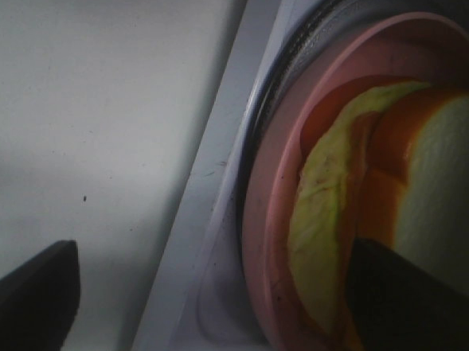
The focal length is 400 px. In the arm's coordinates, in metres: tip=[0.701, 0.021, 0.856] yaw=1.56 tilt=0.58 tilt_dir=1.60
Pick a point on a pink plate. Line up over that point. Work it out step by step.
Pink plate: pixel (266, 229)
Where the gripper would land: (95, 164)
Gap right in the picture ≈ 0.044 m
Gap up in the picture ≈ -0.012 m
Picture right, in the arm's axes = (cos(yaw), sin(yaw)) = (cos(1.56), sin(1.56)) = (0.011, 1.000)
Picture up, in the arm's axes = (-sin(yaw), cos(yaw)) = (-1.000, 0.011)
Move = gap right * picture right + gap up * picture up = 0.044 * (0.011, 1.000) + (-0.012) * (-1.000, 0.011) = (0.012, 0.044) m
New position = tip + move = (0.701, 0.021) + (0.012, 0.044) = (0.713, 0.065) m
Distance to move = sqrt(0.012^2 + 0.044^2) = 0.046 m
Lined up to begin with (within 0.02 m)? 0.046 >= 0.02, so no
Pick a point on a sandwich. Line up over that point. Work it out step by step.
Sandwich: pixel (357, 196)
Where the gripper would land: (95, 164)
Gap right in the picture ≈ 0.101 m
Gap up in the picture ≈ -0.009 m
Picture right, in the arm's axes = (cos(yaw), sin(yaw)) = (cos(1.56), sin(1.56)) = (0.011, 1.000)
Picture up, in the arm's axes = (-sin(yaw), cos(yaw)) = (-1.000, 0.011)
Move = gap right * picture right + gap up * picture up = 0.101 * (0.011, 1.000) + (-0.009) * (-1.000, 0.011) = (0.010, 0.101) m
New position = tip + move = (0.701, 0.021) + (0.010, 0.101) = (0.711, 0.122) m
Distance to move = sqrt(0.010^2 + 0.101^2) = 0.101 m
Lined up to begin with (within 0.02 m)? 0.101 >= 0.02, so no
